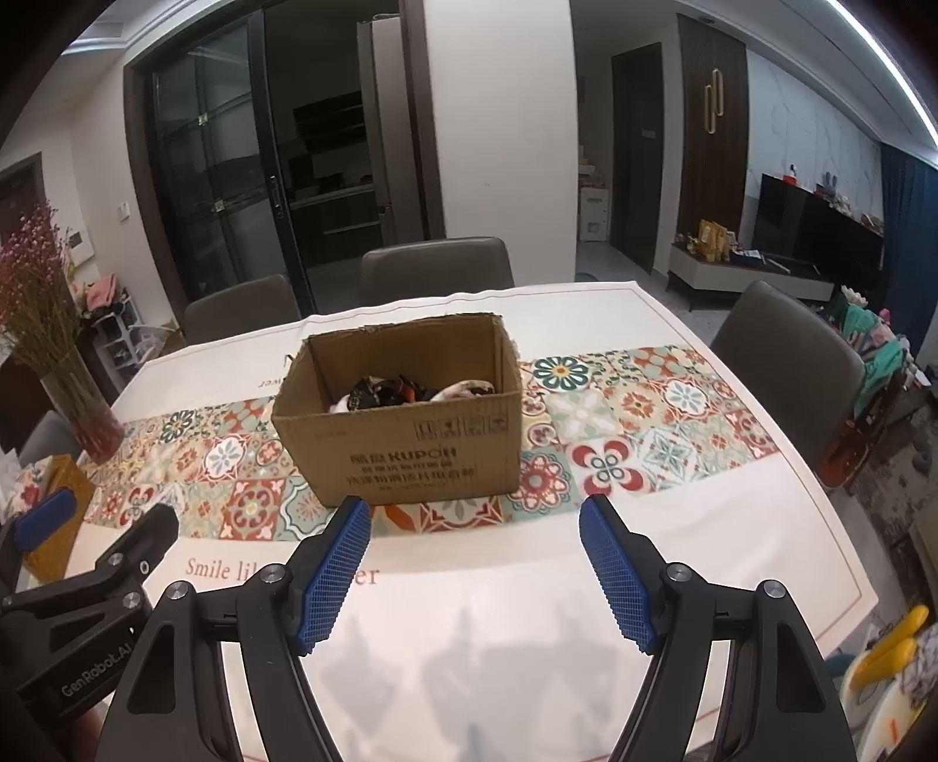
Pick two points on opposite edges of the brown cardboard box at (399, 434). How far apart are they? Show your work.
Actual span ≈ 20.7 cm
Opposite edges: (388, 324), (407, 502)
Span in the image = √((407 − 388)² + (502 − 324)²) = 179 px
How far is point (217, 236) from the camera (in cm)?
138.8
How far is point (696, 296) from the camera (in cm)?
221.5
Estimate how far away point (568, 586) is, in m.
0.317
